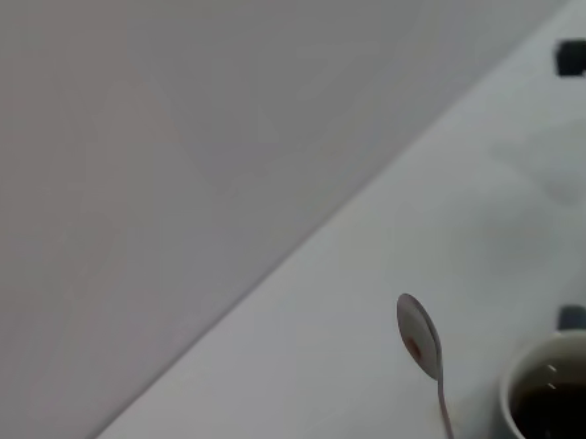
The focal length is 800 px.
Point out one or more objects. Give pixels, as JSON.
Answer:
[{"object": "spoon", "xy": [419, 339]}]

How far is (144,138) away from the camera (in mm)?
462

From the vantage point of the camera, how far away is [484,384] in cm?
51.4

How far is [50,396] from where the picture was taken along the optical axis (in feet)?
1.63

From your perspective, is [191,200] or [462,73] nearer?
[191,200]

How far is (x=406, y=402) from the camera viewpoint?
20.32 inches

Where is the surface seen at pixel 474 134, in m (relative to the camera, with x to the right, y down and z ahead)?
(0.151, -0.071, 0.674)

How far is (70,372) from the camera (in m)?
0.50

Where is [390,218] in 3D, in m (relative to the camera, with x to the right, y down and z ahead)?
(0.076, -0.001, 0.627)

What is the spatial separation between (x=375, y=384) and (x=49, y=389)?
20.5 centimetres

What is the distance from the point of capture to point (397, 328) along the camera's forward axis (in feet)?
1.82

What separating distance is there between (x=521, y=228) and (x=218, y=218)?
0.22 metres

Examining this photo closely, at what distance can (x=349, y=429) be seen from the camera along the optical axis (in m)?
0.51

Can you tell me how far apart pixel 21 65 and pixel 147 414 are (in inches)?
10.37

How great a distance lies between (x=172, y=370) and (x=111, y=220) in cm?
14.8

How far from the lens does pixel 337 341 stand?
559mm

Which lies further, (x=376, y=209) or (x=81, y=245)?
(x=376, y=209)
